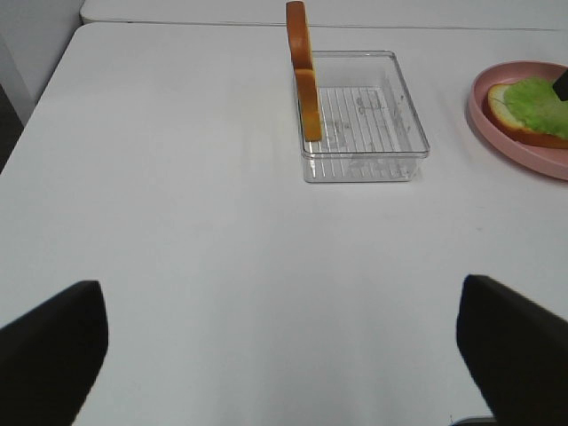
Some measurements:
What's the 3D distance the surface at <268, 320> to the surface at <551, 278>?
I'd say 26.9 centimetres.

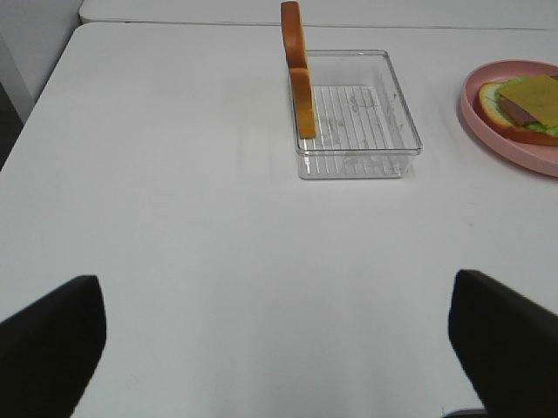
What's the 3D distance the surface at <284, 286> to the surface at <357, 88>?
I'd say 32.3 centimetres.

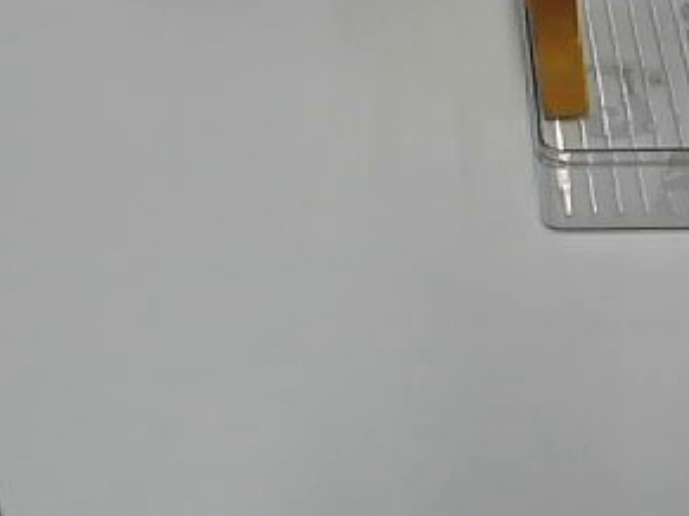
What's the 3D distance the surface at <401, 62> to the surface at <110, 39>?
I'd say 13.7 centimetres.

